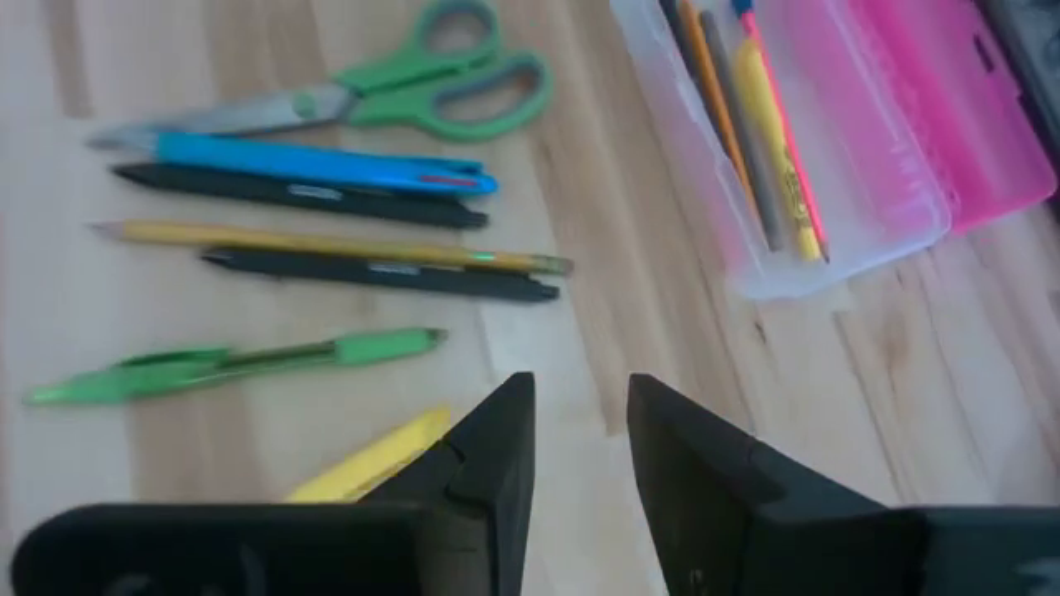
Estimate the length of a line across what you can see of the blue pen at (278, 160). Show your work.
Physical size ≈ 14.2 cm
Edges: (141, 147), (495, 182)
Size in the image = √((495 - 141)² + (182 - 147)²) = 356 px
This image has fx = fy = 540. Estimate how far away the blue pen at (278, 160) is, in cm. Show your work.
Distance = focal length × physical size / size in the image = 540 × 14.2 / 356 = 21.5 cm
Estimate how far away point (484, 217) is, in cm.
24.2
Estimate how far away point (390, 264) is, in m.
0.22
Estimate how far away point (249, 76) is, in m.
0.23
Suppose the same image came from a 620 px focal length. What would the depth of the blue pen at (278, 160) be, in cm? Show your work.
Distance = focal length × physical size / size in the image = 620 × 14.2 / 356 = 24.7 cm
